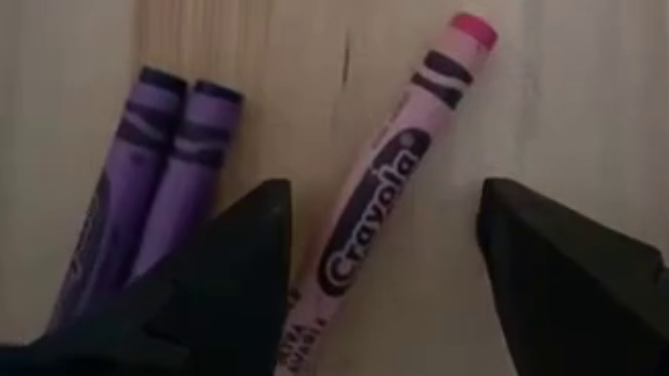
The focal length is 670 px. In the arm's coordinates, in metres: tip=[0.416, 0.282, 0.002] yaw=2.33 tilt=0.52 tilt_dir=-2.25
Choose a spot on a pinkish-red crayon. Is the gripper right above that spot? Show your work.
Pinkish-red crayon: pixel (388, 183)
Where the gripper would land: (403, 212)
Offset right in the image: about -0.003 m
Offset up in the image: about 0.004 m
Image right, in the arm's axes = (cos(yaw), sin(yaw)) = (cos(2.33), sin(2.33)) = (-0.688, 0.725)
Image up, in the arm's axes = (-sin(yaw), cos(yaw)) = (-0.725, -0.688)
Move = offset right * image right + offset up * image up = -0.003 * (-0.688, 0.725) + 0.004 * (-0.725, -0.688) = (-0.001, -0.005) m
Target = tip + move = (0.416, 0.282) + (-0.001, -0.005) = (0.415, 0.277) m
Length of the move = sqrt((-0.001)^2 + (-0.005)^2) = 0.005 m
Lined up (within 0.02 m)? 0.005 < 0.02, so yes
